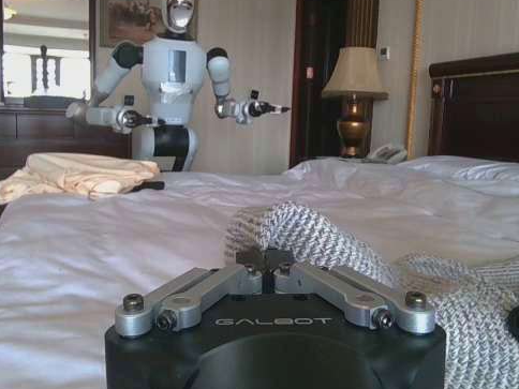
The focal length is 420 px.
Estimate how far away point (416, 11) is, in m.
2.56
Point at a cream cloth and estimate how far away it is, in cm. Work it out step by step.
Pixel: (89, 176)
Edge pixels: (6, 179), (159, 170)
Size in pixels = sqrt((159 - 6)^2 + (179 - 170)^2) = 153 px
True size: about 47.0 cm
Depth = focal length * true size / size in pixels = 420 * 47.0 / 153 = 129.0 cm
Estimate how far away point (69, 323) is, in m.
0.47
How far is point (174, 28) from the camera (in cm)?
180.5
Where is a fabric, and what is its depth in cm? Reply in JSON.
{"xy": [11, 342], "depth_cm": 41.8}
